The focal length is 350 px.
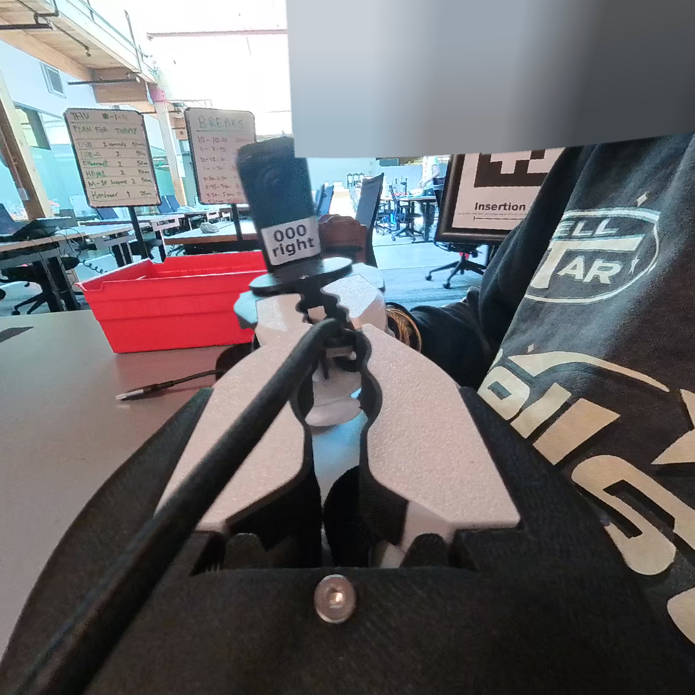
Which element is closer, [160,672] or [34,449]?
[160,672]

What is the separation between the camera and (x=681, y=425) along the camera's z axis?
163 mm

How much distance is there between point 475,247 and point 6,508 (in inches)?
150.52

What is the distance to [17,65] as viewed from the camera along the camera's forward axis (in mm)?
4801

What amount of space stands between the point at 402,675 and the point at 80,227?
424.8 cm

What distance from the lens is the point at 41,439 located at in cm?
31.1

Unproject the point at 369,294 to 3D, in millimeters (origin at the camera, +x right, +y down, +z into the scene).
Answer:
(11, -28, 189)

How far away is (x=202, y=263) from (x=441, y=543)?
2.187ft

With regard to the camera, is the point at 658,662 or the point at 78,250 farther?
the point at 78,250

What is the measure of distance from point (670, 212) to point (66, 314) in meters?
0.90

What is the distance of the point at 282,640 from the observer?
4.5cm

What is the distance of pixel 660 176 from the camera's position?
0.21 m

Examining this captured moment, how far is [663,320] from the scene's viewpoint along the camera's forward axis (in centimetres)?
18.0

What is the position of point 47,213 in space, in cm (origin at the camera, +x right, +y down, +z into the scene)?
(-328.2, -147.2, 381.5)

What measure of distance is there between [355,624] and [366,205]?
7.791 ft

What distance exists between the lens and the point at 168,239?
1.72 metres

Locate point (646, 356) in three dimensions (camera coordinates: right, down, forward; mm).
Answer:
(149, 4, 181)

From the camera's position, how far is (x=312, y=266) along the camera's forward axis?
26.0 cm

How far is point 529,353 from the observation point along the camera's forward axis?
27.6 cm

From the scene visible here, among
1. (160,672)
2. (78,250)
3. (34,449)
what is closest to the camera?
(160,672)

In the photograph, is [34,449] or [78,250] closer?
[34,449]

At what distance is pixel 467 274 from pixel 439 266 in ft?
1.34

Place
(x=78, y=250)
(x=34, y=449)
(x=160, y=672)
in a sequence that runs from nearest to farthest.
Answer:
(x=160, y=672)
(x=34, y=449)
(x=78, y=250)
